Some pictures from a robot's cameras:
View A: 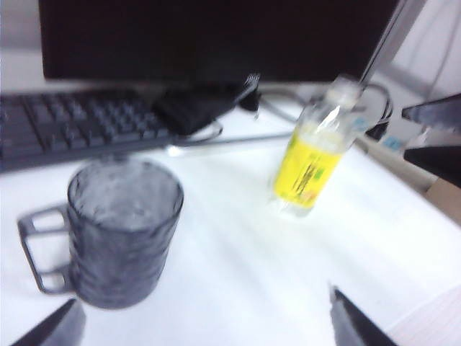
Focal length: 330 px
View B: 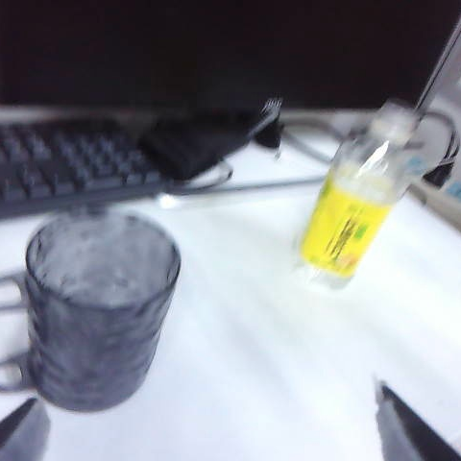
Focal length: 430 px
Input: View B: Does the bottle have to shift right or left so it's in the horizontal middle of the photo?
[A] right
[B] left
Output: B
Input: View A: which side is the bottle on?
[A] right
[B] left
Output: A
